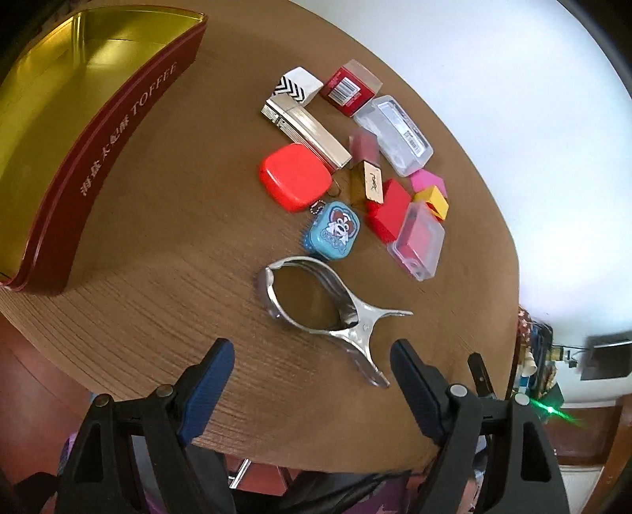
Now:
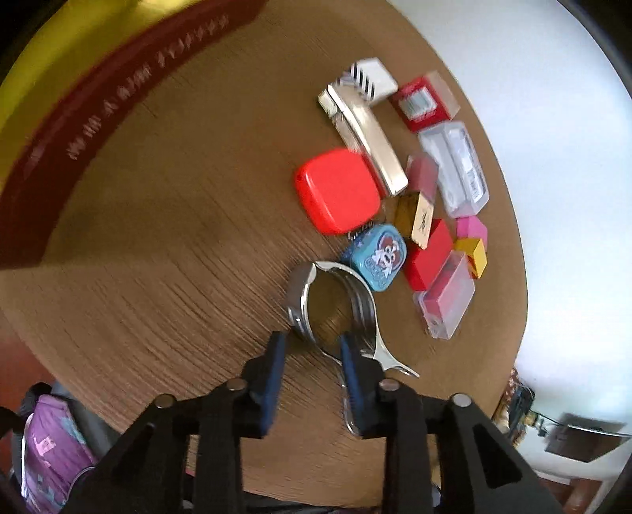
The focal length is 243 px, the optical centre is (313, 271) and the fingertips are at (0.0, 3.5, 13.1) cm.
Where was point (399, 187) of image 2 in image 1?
[344, 161]
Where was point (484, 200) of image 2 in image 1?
[427, 154]
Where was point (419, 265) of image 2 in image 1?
[382, 219]
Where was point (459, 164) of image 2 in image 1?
[396, 129]
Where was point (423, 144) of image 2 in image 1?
[359, 122]
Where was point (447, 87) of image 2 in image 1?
[366, 69]
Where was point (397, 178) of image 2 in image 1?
[341, 154]
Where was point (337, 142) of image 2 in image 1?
[284, 139]
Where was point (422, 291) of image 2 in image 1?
[393, 241]
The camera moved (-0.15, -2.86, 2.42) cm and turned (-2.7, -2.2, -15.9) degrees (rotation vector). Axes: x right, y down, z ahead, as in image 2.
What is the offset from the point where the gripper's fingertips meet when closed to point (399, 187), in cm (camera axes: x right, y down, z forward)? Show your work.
Same point in image 1: (344, 161)
Lens distortion: too large to triangulate
Depth by eye ≈ 14.3 cm
Right of the camera ≈ 5.6 cm
Down from the camera ≈ -5.4 cm
From the fingertips = (right, down, depth) - fingertips = (5.6, -5.4, 14.3) - (0.0, 3.5, 13.1) = (5.6, -8.9, 1.2) cm
Between the fingers? no
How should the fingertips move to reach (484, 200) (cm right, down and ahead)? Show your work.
Same point in image 1: (427, 154)
Lens distortion: noticeable, but triangulation still works here
Corrected for the turn = (427, 154) rotated by (2.7, 2.2, 15.9) degrees = (472, 176)
Shift in y = 176 - 200 = -24 px
Pixels from centre = 176 - 271 = -95 px
Depth = (focal length × move down - pixels from centre × move ahead) / shift = (243 × (-2.86) - (-95) × 2.42) / (-24) = (-694.98 - (-229.9)) / (-24) = -465.08 / (-24) = 19.4 cm
Right of the camera ≈ 17.3 cm
Down from the camera ≈ -7.1 cm
From the fingertips = (right, down, depth) - fingertips = (17.3, -7.1, 19.4) - (0.0, 3.5, 13.1) = (17.3, -10.6, 6.3) cm
Between the fingers? no
